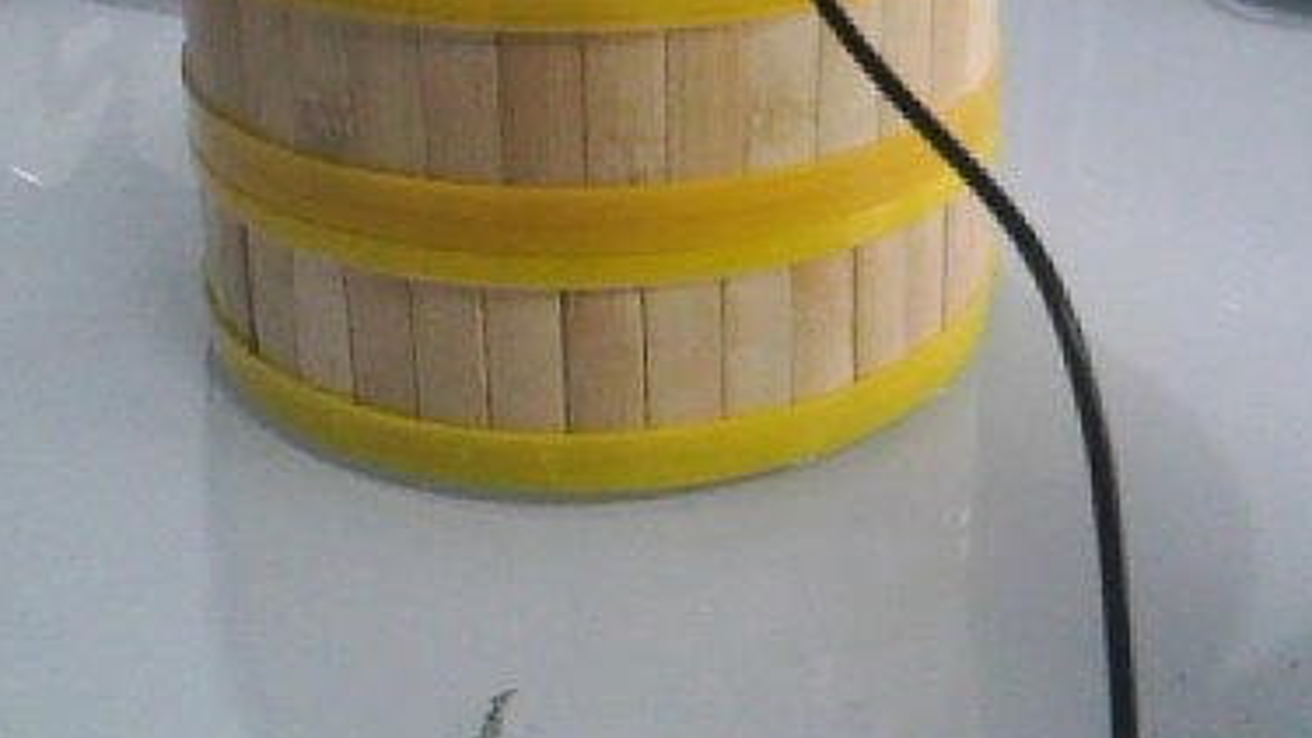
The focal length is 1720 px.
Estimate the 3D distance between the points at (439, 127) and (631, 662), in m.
0.120
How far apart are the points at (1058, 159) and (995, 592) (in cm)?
23.8
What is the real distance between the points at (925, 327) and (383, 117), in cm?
14.4
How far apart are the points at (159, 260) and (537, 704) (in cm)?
23.7
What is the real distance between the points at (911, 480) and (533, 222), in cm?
11.4
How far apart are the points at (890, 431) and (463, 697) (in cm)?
13.2
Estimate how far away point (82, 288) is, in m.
0.505
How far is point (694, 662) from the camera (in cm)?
35.4
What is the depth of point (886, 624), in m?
0.366
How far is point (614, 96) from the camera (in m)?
0.367
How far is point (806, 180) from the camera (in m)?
0.384
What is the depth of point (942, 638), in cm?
36.0
